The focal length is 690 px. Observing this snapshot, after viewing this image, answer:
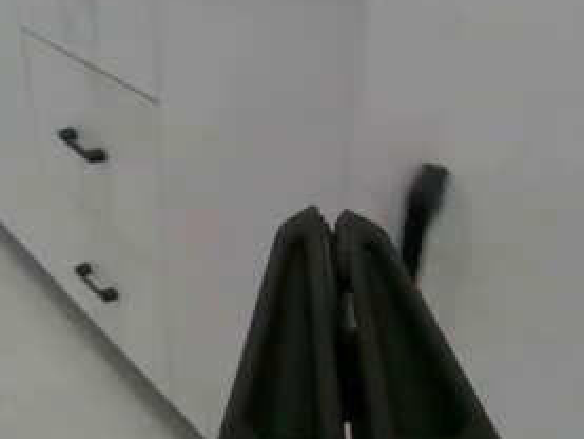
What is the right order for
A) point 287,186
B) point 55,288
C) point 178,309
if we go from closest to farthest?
point 287,186 < point 178,309 < point 55,288

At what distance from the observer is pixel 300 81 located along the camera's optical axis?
0.602 meters

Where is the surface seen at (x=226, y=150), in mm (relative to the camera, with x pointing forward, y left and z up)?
(738, 69, 71)

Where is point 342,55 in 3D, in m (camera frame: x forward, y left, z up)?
(0.547, -0.040, 0.127)

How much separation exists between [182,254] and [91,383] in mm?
343

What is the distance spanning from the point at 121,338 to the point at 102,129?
36.0cm

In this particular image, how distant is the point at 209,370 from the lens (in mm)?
922

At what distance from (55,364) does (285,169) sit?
2.242 ft

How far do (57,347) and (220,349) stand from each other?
43.4cm

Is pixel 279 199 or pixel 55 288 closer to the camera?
pixel 279 199

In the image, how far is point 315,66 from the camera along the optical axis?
1.904ft

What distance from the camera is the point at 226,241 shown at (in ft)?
2.592

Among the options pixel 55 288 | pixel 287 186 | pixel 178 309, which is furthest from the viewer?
pixel 55 288

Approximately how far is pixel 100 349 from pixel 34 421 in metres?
0.176

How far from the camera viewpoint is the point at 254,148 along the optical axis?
2.270 ft

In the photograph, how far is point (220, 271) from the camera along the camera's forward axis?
82.4cm

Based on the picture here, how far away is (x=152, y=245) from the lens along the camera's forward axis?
0.975 m

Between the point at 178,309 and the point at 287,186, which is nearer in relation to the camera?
the point at 287,186

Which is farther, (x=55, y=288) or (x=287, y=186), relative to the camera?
(x=55, y=288)

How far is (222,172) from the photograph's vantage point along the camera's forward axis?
758 millimetres

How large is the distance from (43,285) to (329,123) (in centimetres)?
93.0

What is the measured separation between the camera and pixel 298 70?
0.600 m

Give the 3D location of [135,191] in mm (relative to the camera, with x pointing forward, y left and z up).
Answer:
(973, 220, 38)
